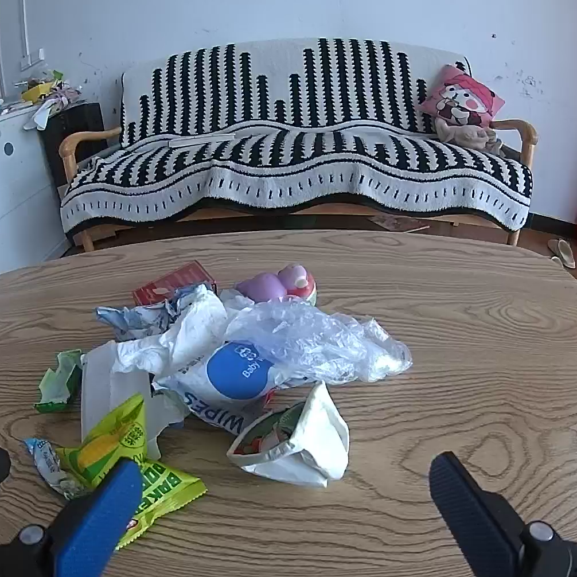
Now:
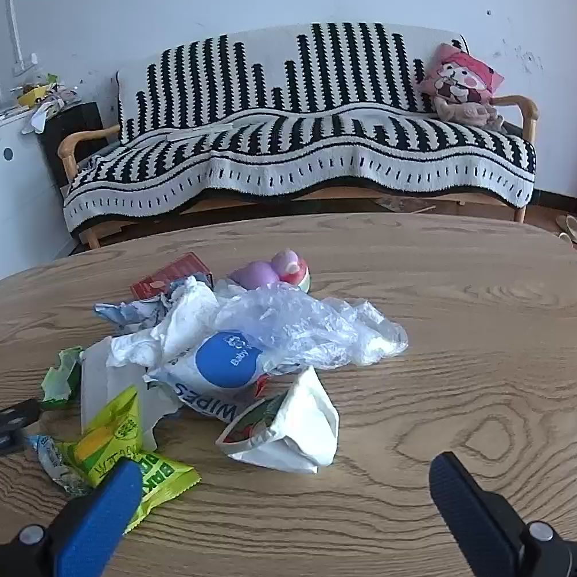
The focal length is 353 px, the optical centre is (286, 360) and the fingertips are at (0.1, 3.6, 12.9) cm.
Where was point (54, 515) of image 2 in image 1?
[49, 520]
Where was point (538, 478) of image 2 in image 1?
[536, 494]
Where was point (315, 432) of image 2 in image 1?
[328, 447]
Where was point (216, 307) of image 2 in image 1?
[225, 317]
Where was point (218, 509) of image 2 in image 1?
[224, 520]
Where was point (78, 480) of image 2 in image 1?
[77, 487]
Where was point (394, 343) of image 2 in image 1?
[399, 361]
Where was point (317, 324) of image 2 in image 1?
[329, 340]
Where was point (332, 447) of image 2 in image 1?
[343, 461]
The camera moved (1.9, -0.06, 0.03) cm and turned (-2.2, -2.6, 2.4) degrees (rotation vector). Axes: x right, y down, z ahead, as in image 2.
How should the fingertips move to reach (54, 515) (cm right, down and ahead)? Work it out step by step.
In image 1: (49, 520)
Lens distortion: too large to triangulate
Estimated depth ≈ 22.0 cm
Right of the camera ≈ -18.9 cm
Down from the camera ≈ 12.6 cm
From the fingertips = (right, down, depth) - fingertips = (-18.9, 12.6, 22.0) - (0.1, 3.6, 12.9) = (-19.0, 9.0, 9.1) cm
Between the fingers? no
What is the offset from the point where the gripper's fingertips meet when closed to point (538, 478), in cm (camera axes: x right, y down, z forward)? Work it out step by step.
In image 1: (536, 494)
Lens distortion: too large to triangulate
Estimated depth ≈ 19.9 cm
Right of the camera ≈ 18.6 cm
Down from the camera ≈ 8.7 cm
From the fingertips = (right, down, depth) - fingertips = (18.6, 8.7, 19.9) - (0.1, 3.6, 12.9) = (18.5, 5.1, 7.0) cm
Between the fingers? no
